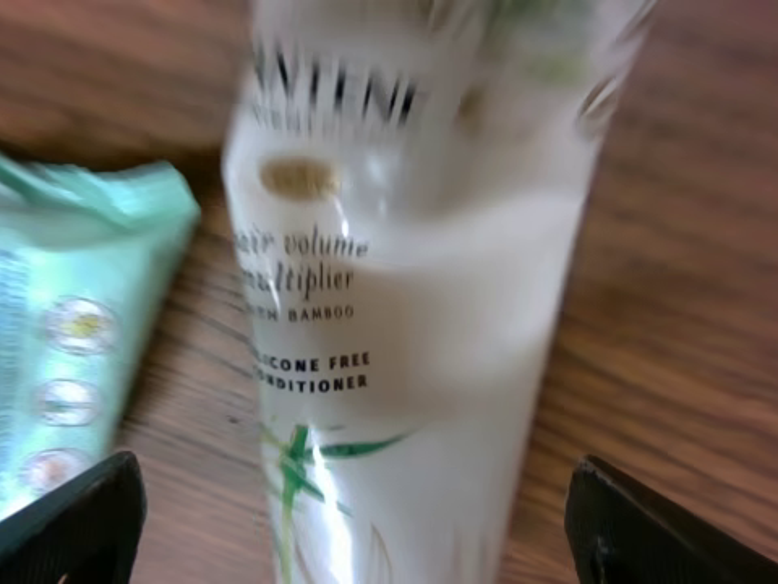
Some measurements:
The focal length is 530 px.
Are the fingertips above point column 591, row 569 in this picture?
Yes.

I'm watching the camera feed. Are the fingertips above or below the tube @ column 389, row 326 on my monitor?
In the image, the fingertips are below the tube @ column 389, row 326.

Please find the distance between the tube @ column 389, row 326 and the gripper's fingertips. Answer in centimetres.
Estimated at 3 centimetres.

